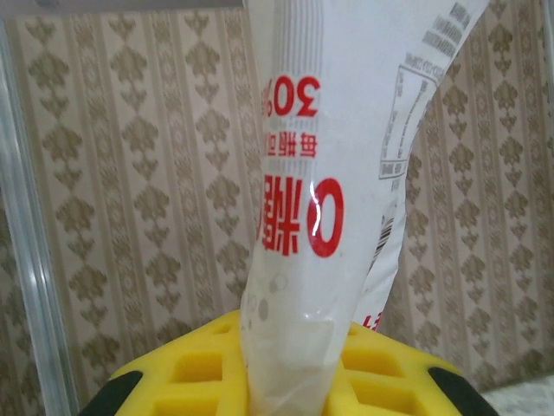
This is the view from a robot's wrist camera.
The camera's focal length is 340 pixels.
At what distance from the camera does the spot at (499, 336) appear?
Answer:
~83.6 centimetres
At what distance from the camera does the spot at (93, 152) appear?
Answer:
~64.5 centimetres
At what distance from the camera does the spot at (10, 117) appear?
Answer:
~59.8 centimetres
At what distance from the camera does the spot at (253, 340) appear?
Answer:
~6.1 centimetres
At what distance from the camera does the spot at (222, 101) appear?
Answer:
~68.7 centimetres
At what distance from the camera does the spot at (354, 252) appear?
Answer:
~6.2 centimetres
